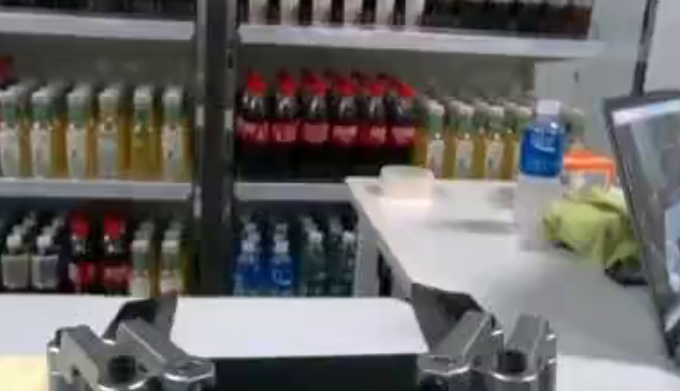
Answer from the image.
Which is the far one, pixel (462,63) or pixel (370,135)?
Pixel (462,63)
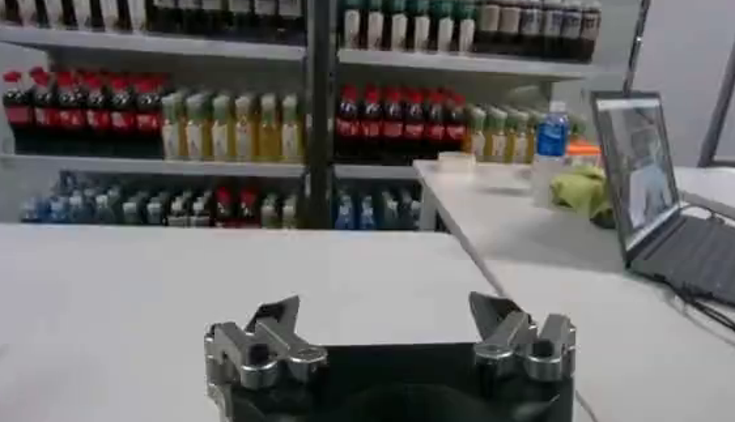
Which is the far one, pixel (90,370) or pixel (132,178)?
Pixel (132,178)
